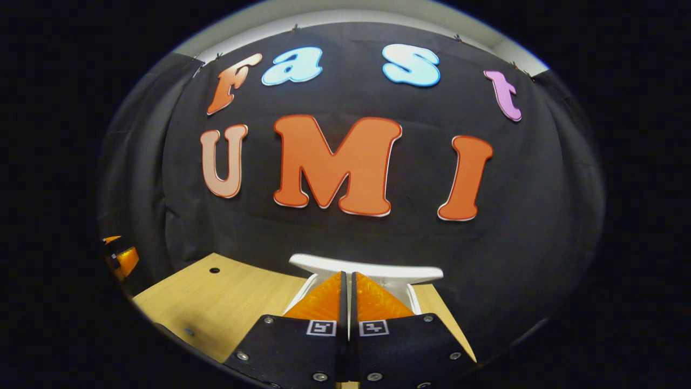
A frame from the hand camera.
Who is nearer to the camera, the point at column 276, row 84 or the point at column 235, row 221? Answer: point at column 276, row 84
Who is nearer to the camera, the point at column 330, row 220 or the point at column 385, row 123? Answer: point at column 385, row 123
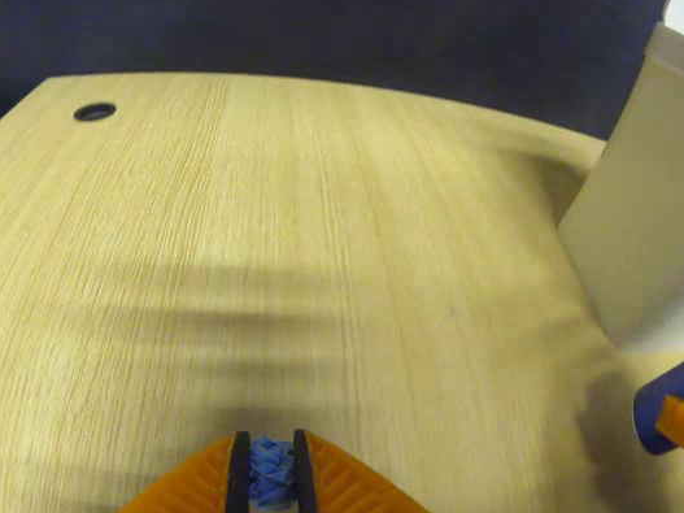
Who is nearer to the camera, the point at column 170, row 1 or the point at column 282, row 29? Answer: point at column 170, row 1
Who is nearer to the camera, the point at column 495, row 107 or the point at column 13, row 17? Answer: point at column 13, row 17
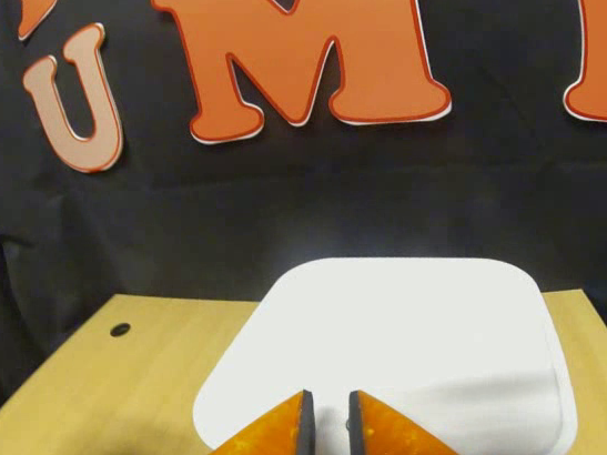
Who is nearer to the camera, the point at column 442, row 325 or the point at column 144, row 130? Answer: point at column 442, row 325
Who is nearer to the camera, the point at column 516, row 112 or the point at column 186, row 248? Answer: point at column 516, row 112
